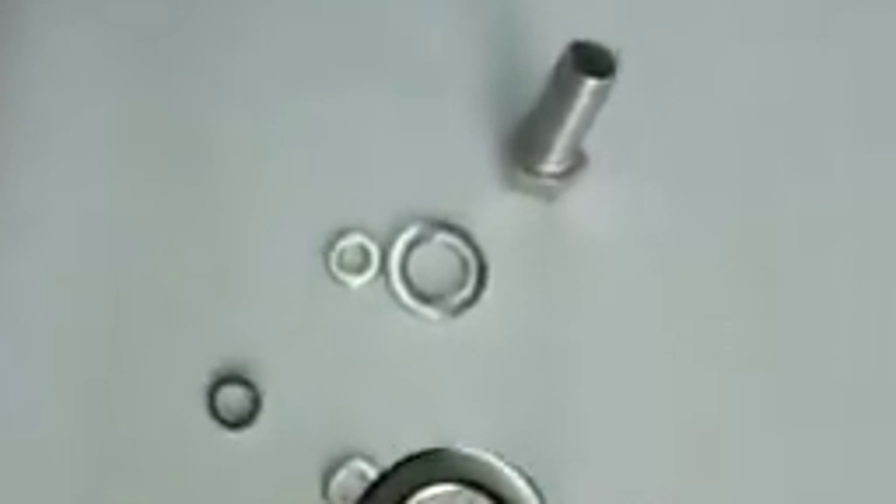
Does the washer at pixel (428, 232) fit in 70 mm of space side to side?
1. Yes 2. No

1

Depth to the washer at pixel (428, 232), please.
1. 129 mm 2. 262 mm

2

